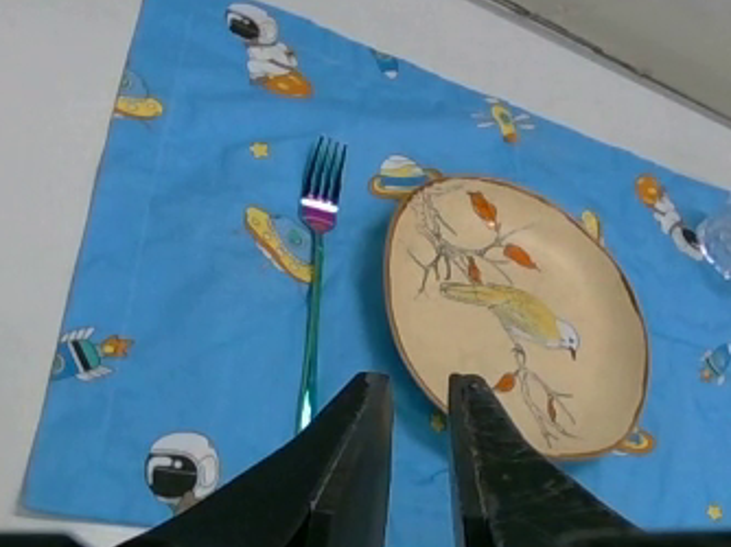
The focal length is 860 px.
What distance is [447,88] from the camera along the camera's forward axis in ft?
2.079

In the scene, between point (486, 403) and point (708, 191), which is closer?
point (486, 403)

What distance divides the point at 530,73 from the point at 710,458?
1.098ft

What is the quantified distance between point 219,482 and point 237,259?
126 mm

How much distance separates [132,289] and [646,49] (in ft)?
1.819

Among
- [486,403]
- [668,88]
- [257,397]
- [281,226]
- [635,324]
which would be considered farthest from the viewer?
[668,88]

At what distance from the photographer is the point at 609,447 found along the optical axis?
0.506 m

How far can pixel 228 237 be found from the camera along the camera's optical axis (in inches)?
19.01

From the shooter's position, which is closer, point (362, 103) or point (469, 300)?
point (469, 300)

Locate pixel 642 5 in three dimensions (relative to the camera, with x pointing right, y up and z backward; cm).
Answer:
(24.7, 23.9, -74.6)

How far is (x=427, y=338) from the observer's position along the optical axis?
50.0 centimetres

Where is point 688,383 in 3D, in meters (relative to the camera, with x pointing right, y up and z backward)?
(0.230, -0.079, -0.589)

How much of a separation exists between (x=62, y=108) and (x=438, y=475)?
0.286 meters

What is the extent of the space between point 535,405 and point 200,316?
0.205m

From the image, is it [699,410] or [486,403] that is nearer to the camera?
[486,403]

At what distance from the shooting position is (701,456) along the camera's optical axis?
22.06 inches

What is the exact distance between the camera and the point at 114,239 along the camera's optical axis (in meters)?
0.454

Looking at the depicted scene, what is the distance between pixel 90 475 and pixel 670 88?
657mm

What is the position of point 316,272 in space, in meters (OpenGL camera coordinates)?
(-0.027, 0.000, -0.494)

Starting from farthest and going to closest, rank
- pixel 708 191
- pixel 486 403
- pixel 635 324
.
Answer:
pixel 708 191, pixel 635 324, pixel 486 403

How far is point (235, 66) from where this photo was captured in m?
0.554

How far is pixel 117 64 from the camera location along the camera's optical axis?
515 mm

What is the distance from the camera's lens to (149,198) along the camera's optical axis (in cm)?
47.6
